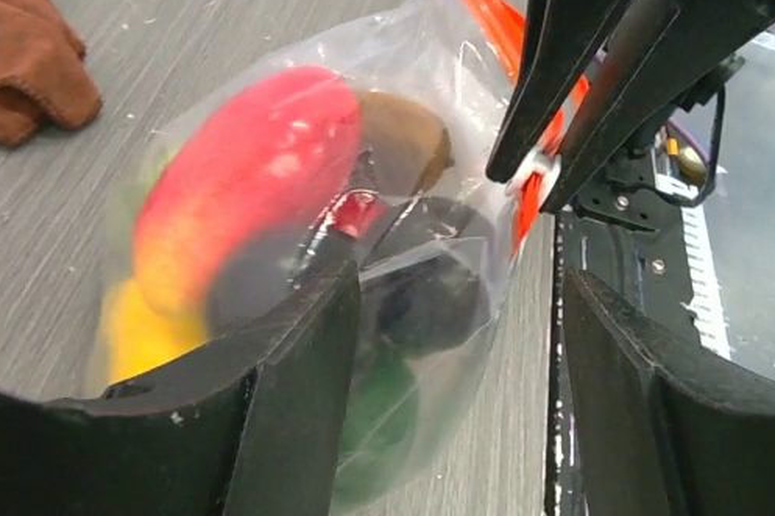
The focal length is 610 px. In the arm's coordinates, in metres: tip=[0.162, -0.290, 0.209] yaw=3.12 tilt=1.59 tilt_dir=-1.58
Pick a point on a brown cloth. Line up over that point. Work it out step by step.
Brown cloth: pixel (28, 80)
Going straight down, the gripper lands at: (349, 496)
Offset right in the image ≈ -0.206 m
Offset up in the image ≈ 0.181 m
Image right, in the arm's axes = (cos(yaw), sin(yaw)) = (cos(3.12), sin(3.12)) = (-1.000, 0.022)
Image up, in the arm's axes = (-sin(yaw), cos(yaw)) = (-0.022, -1.000)
Move = offset right · image right + offset up · image up = -0.206 · (-1.000, 0.022) + 0.181 · (-0.022, -1.000) = (0.202, -0.186) m
Goal = tip + move = (0.162, -0.290) + (0.202, -0.186) = (0.364, -0.476) m
Distance to move = √(0.202² + (-0.186)²) = 0.275 m
Already lined up (within 0.02 m)? 0.275 ≥ 0.02, so no
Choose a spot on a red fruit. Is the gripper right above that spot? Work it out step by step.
Red fruit: pixel (272, 156)
Going straight down, the gripper lands at: (349, 496)
Offset right in the image ≈ -0.058 m
Offset up in the image ≈ 0.071 m
Image right, in the arm's axes = (cos(yaw), sin(yaw)) = (cos(3.12), sin(3.12)) = (-1.000, 0.022)
Image up, in the arm's axes = (-sin(yaw), cos(yaw)) = (-0.022, -1.000)
Move = offset right · image right + offset up · image up = -0.058 · (-1.000, 0.022) + 0.071 · (-0.022, -1.000) = (0.056, -0.072) m
Goal = tip + move = (0.162, -0.290) + (0.056, -0.072) = (0.218, -0.362) m
Distance to move = √(0.056² + (-0.072)²) = 0.091 m
Lined up (within 0.02 m)? 0.091 ≥ 0.02, so no
